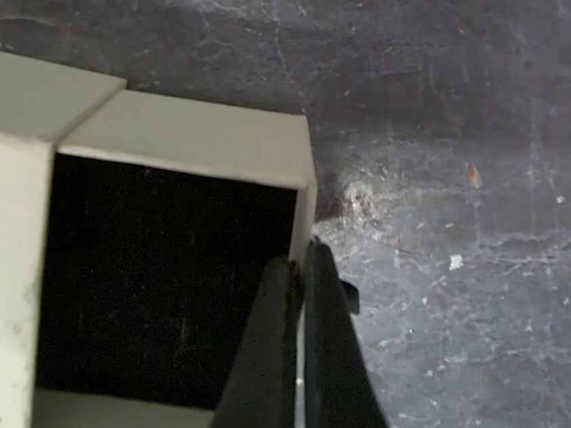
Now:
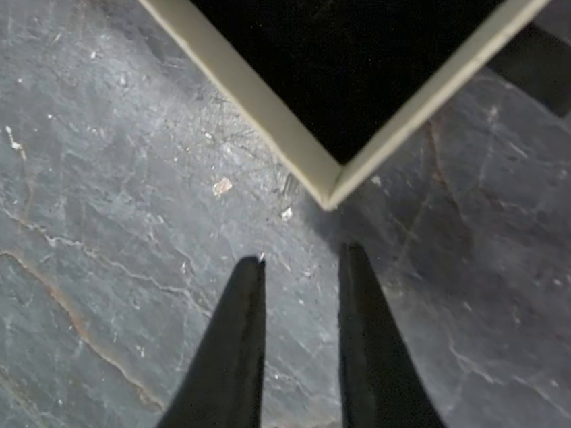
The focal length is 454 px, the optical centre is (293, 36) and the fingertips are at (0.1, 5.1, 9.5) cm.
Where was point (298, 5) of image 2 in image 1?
[165, 348]
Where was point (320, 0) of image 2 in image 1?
[176, 337]
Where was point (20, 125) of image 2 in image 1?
out of view
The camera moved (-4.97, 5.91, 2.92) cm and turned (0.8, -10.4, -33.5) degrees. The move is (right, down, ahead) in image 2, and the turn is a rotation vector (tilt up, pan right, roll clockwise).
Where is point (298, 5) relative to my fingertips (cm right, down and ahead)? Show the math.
In image 1: (165, 348)
Lens distortion: small, but non-square pixels can throw off triangulation
Depth by eye ≈ 10.5 cm
Right of the camera = (x − centre x) × depth ÷ focal length = (298 − 293) × 10.5 ÷ 454 = 0.1 cm
Down from the camera = (y − centre y) × depth ÷ focal length = (5 − 36) × 10.5 ÷ 454 = -0.7 cm
From the fingertips = (right, down, depth) − fingertips = (0.1, -0.7, 10.5) − (0.1, 5.1, 9.5) = (0.0, -5.8, 1.0) cm
Between the fingers? no
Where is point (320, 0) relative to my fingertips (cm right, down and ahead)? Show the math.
In image 1: (176, 337)
Lens distortion: small, but non-square pixels can throw off triangulation
Depth by eye ≈ 10.4 cm
Right of the camera = (x − centre x) × depth ÷ focal length = (320 − 293) × 10.4 ÷ 454 = 0.6 cm
Down from the camera = (y − centre y) × depth ÷ focal length = (0 − 36) × 10.4 ÷ 454 = -0.8 cm
From the fingertips = (right, down, depth) − fingertips = (0.6, -0.8, 10.4) − (0.1, 5.1, 9.5) = (0.5, -5.9, 0.9) cm
Between the fingers? no
